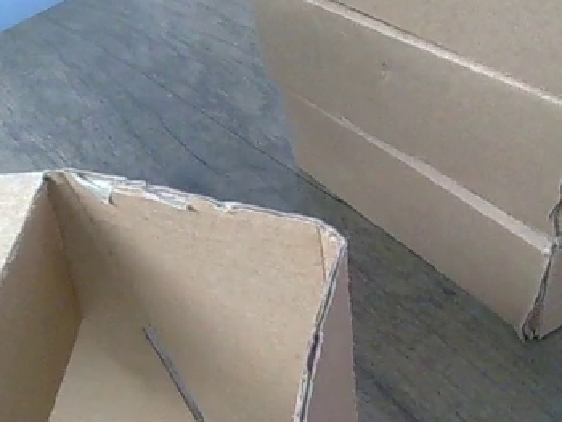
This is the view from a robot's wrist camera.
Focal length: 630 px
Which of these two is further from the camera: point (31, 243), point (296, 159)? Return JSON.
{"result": "point (296, 159)"}
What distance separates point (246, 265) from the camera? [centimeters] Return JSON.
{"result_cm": 13.4}
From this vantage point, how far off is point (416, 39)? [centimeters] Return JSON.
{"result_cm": 25.1}
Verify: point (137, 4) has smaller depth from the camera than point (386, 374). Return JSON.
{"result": false}
